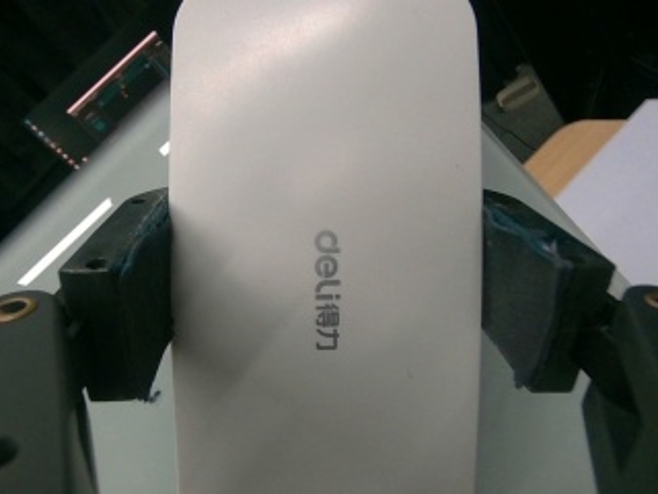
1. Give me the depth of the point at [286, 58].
8.8 cm
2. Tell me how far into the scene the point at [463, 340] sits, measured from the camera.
9.0 cm
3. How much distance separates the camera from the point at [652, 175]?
37.2 cm
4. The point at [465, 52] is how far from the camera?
8.8 cm
